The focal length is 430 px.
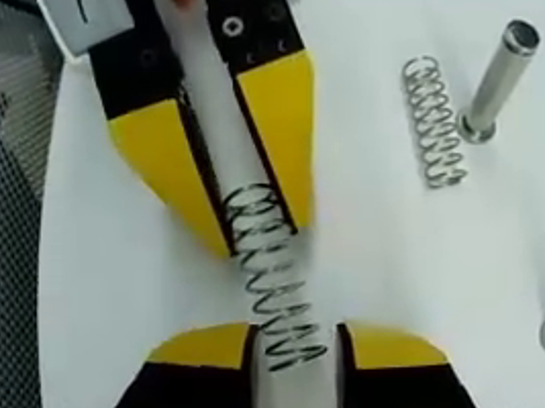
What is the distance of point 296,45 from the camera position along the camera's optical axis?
0.115m

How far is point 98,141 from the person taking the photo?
0.601 feet

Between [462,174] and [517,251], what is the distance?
0.120 ft

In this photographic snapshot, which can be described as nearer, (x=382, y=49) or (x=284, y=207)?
(x=284, y=207)

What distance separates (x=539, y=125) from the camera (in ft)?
0.508

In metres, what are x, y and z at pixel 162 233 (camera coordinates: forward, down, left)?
(0.164, 0.012, 0.042)

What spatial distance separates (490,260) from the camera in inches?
5.57

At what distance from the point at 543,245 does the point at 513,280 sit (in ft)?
0.061

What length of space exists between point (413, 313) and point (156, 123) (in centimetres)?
10.3

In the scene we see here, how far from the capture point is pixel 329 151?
0.165 m

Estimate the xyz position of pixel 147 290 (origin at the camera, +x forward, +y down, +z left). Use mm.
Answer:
(157, 34, 47)

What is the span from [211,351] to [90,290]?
83 millimetres

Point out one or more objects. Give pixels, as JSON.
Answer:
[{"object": "spring", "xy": [272, 249]}]

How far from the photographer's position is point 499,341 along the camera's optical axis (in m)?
0.131

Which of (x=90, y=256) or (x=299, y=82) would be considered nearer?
(x=299, y=82)

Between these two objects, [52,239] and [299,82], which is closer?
[299,82]

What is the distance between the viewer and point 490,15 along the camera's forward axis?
0.177 metres

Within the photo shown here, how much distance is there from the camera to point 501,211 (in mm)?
146
